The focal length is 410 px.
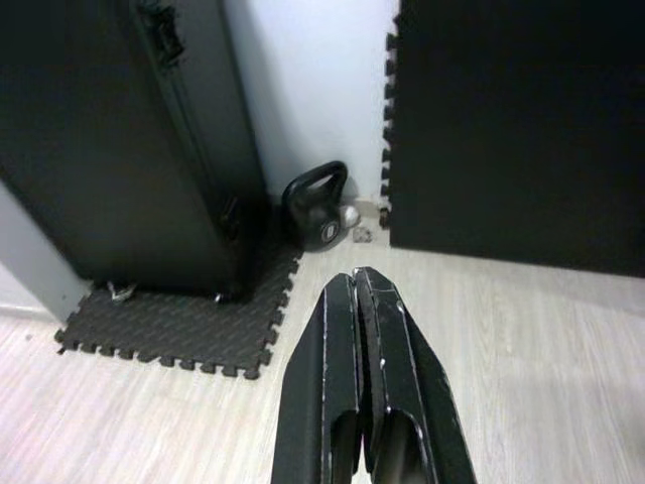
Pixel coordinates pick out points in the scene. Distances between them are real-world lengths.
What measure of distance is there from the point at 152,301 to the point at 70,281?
0.720 feet

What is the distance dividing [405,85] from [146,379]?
2.893 ft

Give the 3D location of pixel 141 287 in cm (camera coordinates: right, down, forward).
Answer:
(-49.6, 12.4, 111.6)

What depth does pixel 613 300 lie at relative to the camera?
992 millimetres

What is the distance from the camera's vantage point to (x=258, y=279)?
3.710 ft

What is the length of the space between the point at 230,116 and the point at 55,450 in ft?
2.65

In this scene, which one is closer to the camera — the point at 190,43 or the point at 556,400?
the point at 190,43

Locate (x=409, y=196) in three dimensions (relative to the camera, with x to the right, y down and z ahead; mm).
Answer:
(215, -115, 1035)

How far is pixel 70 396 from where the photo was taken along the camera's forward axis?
955 millimetres

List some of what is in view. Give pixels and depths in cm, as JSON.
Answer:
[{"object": "black foam mat", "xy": [181, 322], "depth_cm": 105.1}, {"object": "black kettlebell", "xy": [317, 207], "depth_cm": 111.2}]

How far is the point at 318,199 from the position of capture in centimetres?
110.5

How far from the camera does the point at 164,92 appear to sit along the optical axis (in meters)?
0.67

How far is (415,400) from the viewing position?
67mm

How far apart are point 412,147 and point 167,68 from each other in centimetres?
53.5

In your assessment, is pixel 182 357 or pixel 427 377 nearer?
pixel 427 377

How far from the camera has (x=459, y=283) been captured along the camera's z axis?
3.507 ft

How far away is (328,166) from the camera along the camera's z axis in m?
1.07

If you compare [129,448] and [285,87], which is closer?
[129,448]
